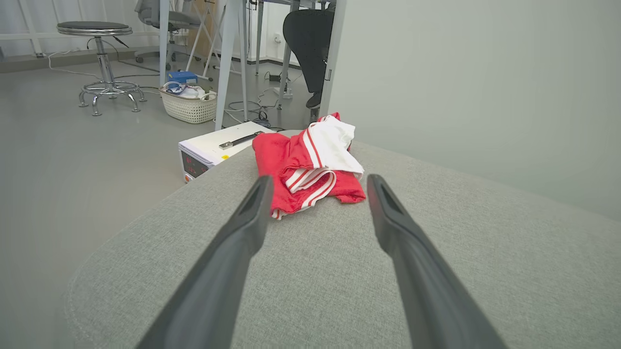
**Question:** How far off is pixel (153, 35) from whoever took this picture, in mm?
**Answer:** 2539 mm

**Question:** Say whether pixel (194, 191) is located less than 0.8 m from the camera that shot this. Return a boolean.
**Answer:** true

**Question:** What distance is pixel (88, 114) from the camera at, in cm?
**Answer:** 135.1 cm

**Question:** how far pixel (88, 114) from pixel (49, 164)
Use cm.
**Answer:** 57.4 cm

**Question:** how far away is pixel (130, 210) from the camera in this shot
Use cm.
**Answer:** 77.3 cm

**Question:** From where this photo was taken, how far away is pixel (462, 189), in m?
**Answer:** 0.398 m

